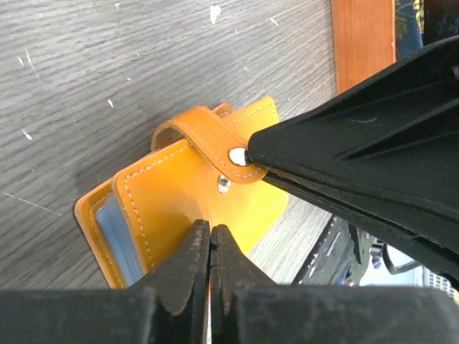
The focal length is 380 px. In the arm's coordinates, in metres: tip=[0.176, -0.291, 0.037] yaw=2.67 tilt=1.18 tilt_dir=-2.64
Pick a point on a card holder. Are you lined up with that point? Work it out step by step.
Card holder: at (185, 185)
Spot straight below the gripper: (207, 229)
Error right in the picture ≈ -0.014 m
Error up in the picture ≈ 0.017 m
Picture right, in the arm's axes = (cos(yaw), sin(yaw)) = (cos(2.67), sin(2.67)) = (-0.891, 0.454)
Picture up, in the arm's axes = (-sin(yaw), cos(yaw)) = (-0.454, -0.891)
Move = error right * picture right + error up * picture up = -0.014 * (-0.891, 0.454) + 0.017 * (-0.454, -0.891) = (0.005, -0.022) m
New position = tip + move = (0.176, -0.291) + (0.005, -0.022) = (0.181, -0.313) m
Length of the move = sqrt(0.005^2 + (-0.022)^2) = 0.023 m
Lined up (within 0.02 m)? 0.023 >= 0.02, so no
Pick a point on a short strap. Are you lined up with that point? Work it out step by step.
Short strap: at (197, 125)
Spot straight below the gripper: (207, 229)
Error right in the picture ≈ -0.007 m
Error up in the picture ≈ 0.040 m
Picture right, in the arm's axes = (cos(yaw), sin(yaw)) = (cos(2.67), sin(2.67)) = (-0.891, 0.454)
Picture up, in the arm's axes = (-sin(yaw), cos(yaw)) = (-0.454, -0.891)
Move = error right * picture right + error up * picture up = -0.007 * (-0.891, 0.454) + 0.040 * (-0.454, -0.891) = (-0.012, -0.039) m
New position = tip + move = (0.176, -0.291) + (-0.012, -0.039) = (0.164, -0.330) m
Length of the move = sqrt((-0.012)^2 + (-0.039)^2) = 0.041 m
Lined up (within 0.02 m)? 0.041 >= 0.02, so no
